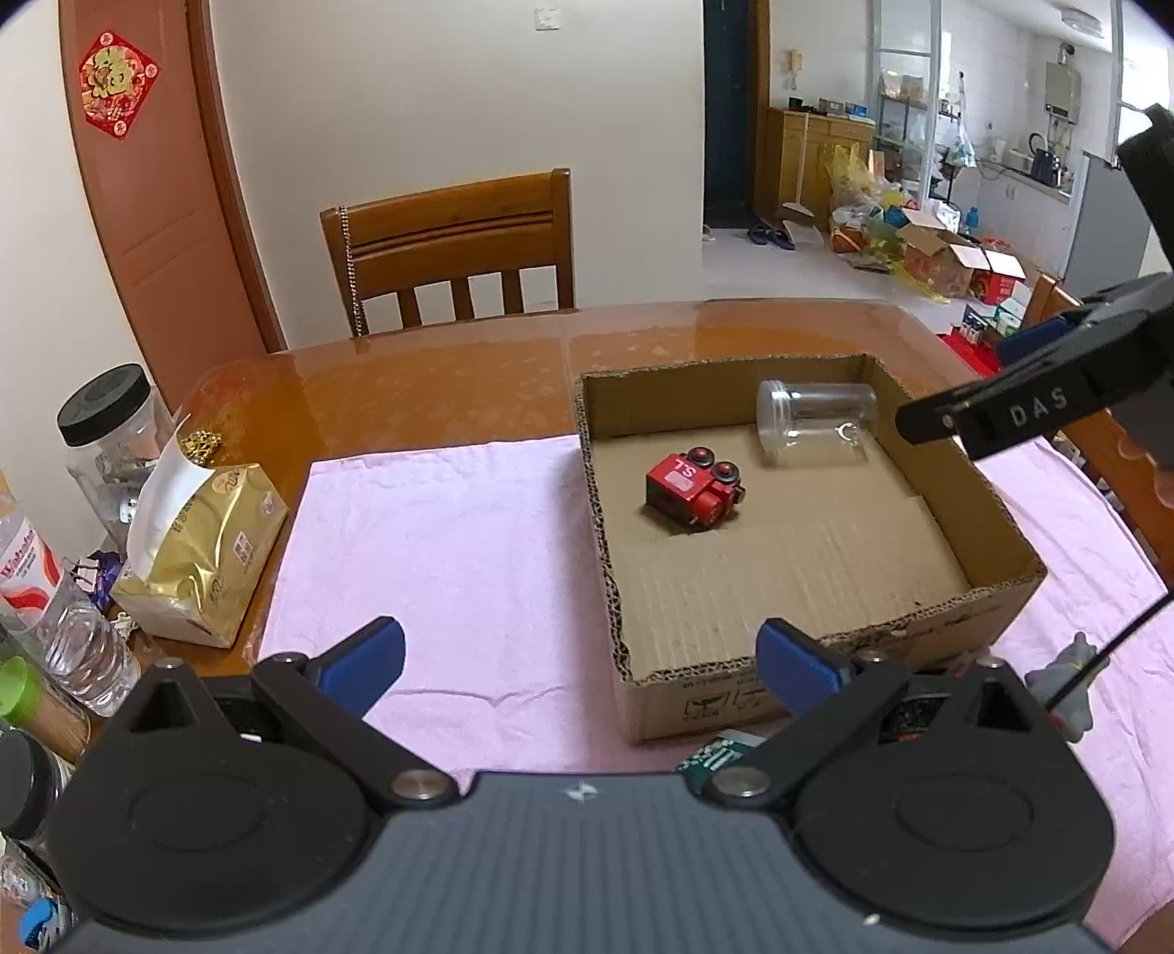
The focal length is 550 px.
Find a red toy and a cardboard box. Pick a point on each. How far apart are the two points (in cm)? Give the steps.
Red toy: pixel (695, 492), depth ≈ 34.0 cm
Cardboard box: pixel (943, 260), depth ≈ 237.5 cm
Gap in the image plane ≈ 238.1 cm
Depth gap = 237.5 − 34.0 = 203.5 cm
Total distance = √(gap in the image plane² + depth gap²) = √(238.1² + 203.5²) = 313.2 cm
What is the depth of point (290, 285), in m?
1.907
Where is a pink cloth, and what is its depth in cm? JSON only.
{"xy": [470, 544], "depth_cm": 36.9}
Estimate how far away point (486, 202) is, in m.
0.744
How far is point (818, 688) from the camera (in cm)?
10.2
